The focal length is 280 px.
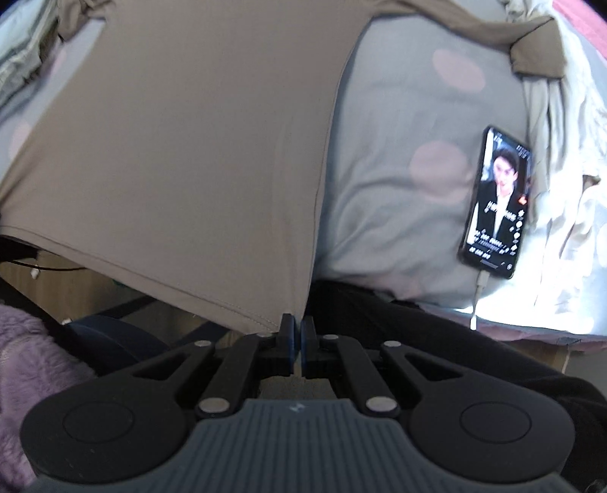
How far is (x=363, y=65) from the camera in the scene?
253mm

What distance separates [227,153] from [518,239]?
0.987ft

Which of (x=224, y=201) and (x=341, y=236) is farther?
(x=341, y=236)

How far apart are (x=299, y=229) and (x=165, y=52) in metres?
0.251

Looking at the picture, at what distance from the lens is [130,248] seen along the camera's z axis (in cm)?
20.7

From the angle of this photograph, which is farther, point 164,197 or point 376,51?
point 376,51

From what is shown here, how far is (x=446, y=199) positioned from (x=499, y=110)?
0.151 m

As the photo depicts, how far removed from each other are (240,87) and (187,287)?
0.654 feet

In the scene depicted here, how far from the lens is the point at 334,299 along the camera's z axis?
254 mm

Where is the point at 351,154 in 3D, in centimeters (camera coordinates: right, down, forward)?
(4.7, -9.7, 25.3)

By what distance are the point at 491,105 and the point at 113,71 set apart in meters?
0.448

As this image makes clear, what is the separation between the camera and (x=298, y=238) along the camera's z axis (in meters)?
0.209

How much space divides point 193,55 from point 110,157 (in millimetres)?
136

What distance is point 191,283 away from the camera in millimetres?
199

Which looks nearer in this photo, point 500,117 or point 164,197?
point 164,197

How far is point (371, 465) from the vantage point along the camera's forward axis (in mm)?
39

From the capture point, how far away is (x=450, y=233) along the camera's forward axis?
0.252m

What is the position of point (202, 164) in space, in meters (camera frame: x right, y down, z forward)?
(-0.083, -0.079, 0.221)

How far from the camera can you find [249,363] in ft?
0.241

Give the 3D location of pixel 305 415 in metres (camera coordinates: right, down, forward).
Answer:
(0.001, 0.033, 0.053)

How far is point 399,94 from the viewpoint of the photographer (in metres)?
0.250
